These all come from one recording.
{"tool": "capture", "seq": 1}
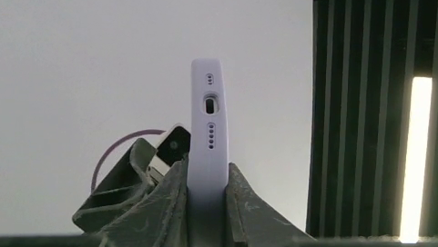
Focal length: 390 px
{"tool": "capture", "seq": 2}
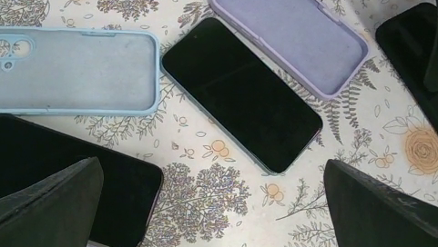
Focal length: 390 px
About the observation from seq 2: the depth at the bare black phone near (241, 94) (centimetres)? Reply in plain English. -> Around 34.7 centimetres.
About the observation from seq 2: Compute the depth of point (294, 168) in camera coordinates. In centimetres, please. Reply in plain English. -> That's 34.4 centimetres.
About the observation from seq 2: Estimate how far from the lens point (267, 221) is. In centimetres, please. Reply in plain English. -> Roughly 33.0 centimetres.
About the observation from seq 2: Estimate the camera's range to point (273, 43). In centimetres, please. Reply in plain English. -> Roughly 36.7 centimetres.
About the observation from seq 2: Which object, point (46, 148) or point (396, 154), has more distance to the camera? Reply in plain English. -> The more distant is point (396, 154).
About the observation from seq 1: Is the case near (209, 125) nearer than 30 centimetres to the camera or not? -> Yes.
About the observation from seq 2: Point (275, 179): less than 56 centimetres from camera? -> Yes.
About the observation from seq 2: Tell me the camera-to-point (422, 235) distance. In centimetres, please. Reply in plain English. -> Point (422, 235) sits about 7.9 centimetres away.
